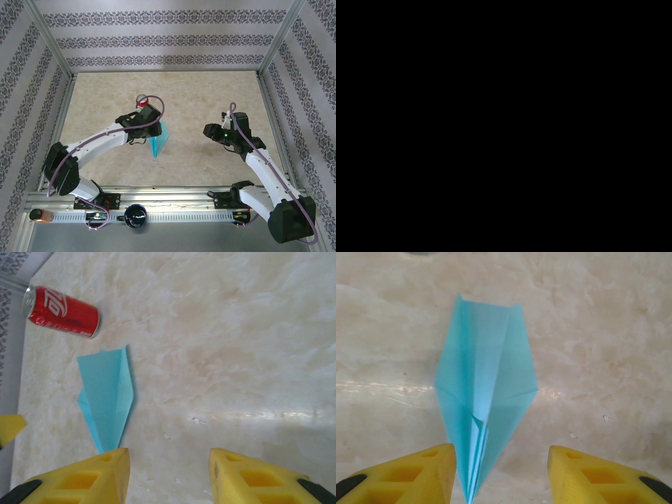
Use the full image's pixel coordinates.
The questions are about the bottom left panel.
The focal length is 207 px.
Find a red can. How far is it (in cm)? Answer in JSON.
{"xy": [63, 312], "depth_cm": 34.2}
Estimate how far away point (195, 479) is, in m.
0.238
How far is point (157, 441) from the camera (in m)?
0.279
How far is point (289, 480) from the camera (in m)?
0.063
